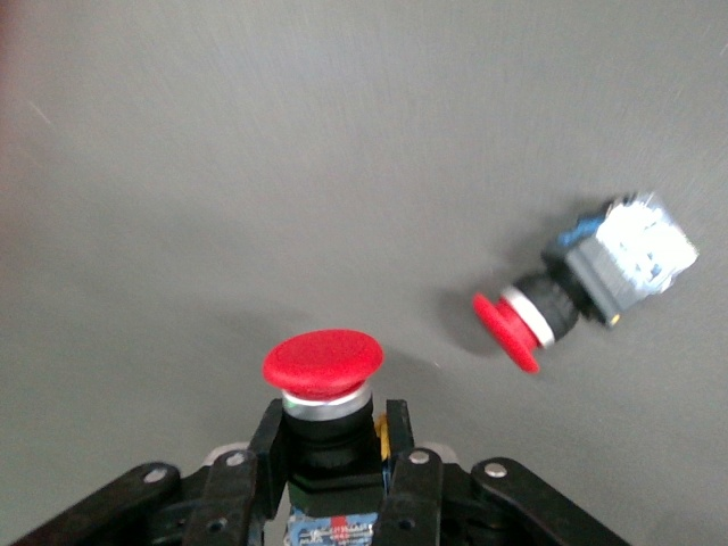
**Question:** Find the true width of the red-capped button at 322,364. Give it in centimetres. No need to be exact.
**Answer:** approx. 4 cm

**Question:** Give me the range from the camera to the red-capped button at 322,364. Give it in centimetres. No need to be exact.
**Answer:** approx. 14 cm

